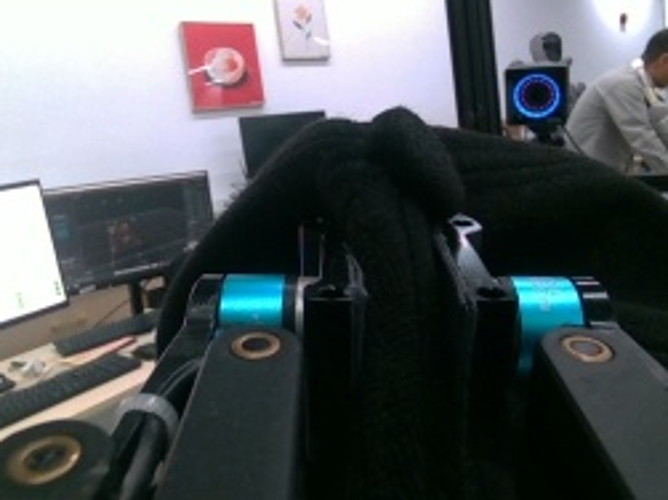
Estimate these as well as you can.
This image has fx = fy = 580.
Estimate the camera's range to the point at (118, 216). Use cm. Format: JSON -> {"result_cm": 176.9}
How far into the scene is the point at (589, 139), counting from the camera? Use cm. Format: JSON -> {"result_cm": 263.0}
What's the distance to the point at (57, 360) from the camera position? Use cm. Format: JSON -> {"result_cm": 162.0}
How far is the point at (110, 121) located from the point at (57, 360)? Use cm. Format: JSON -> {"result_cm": 148.3}
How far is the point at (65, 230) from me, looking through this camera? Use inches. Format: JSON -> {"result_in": 65.9}
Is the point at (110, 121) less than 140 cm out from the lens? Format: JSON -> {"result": false}
